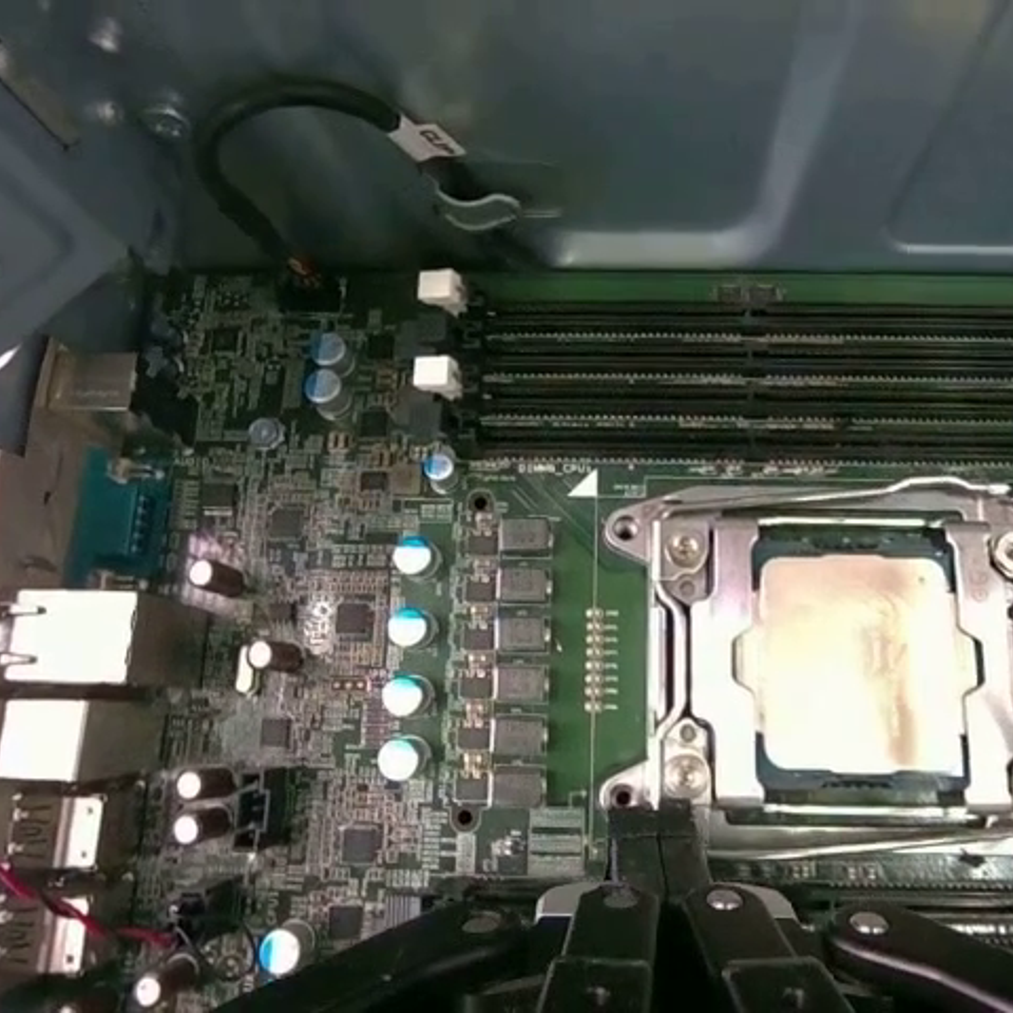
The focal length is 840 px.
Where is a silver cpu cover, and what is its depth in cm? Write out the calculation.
Location: (851, 653)
Opposite edges: (850, 490), (857, 848)
Size in the image = sqrt((857 - 850)^2 + (848 - 490)^2) = 358 px
Physical size ≈ 7.3 cm
Depth = focal length * physical size / size in the image = 840 * 7.3 / 358 = 17.1 cm
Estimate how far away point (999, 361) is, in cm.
18.6
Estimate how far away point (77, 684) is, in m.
0.152
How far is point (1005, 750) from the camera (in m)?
0.164
